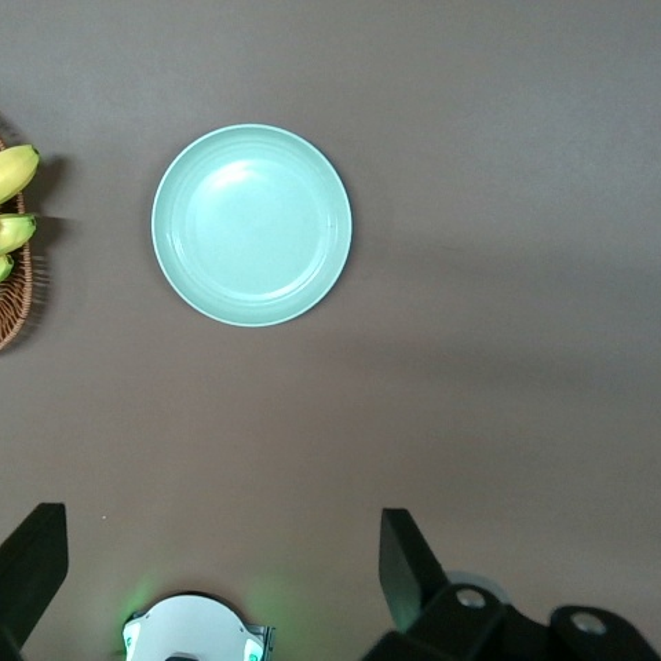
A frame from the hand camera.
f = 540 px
For the TCP to reach the empty mint-green plate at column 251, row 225, what translation is needed in the TCP frame? In centimetres, please.
0.3cm to the right / 14.2cm up / 39.7cm forward.
